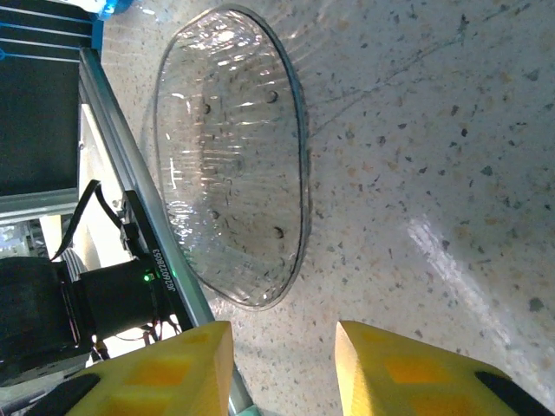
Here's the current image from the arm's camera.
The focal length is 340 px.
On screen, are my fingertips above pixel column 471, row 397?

yes

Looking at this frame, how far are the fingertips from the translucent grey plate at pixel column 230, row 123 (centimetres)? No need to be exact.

13

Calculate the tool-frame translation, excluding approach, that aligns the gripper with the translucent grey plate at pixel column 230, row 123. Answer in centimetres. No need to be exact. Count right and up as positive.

-3, 3

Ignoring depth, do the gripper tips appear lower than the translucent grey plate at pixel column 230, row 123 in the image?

yes

